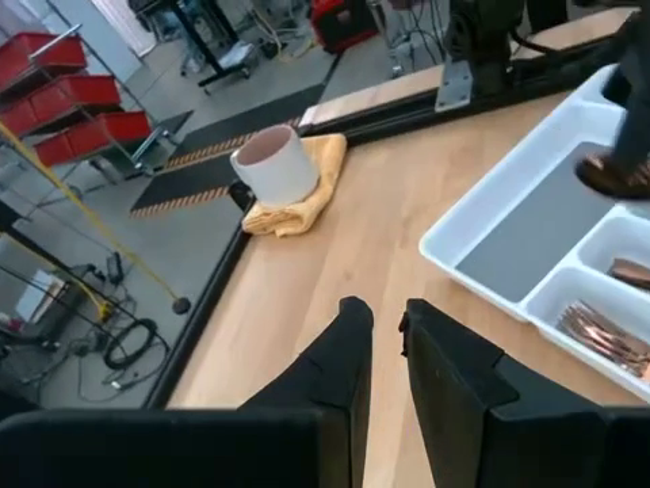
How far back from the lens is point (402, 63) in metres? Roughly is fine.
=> Along the camera's viewing axis, point (402, 63) is 2.7 m out.
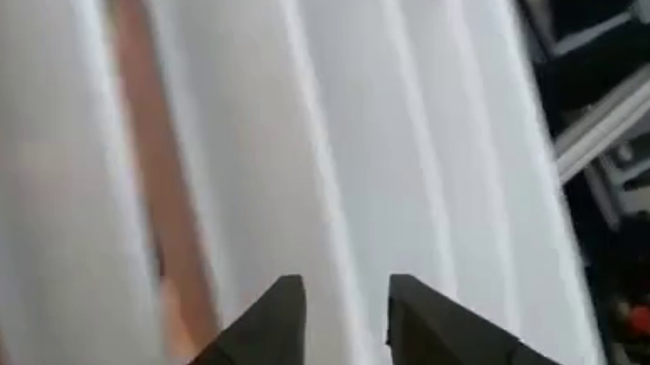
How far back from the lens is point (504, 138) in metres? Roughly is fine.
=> Along the camera's viewing axis, point (504, 138) is 0.3 m out.
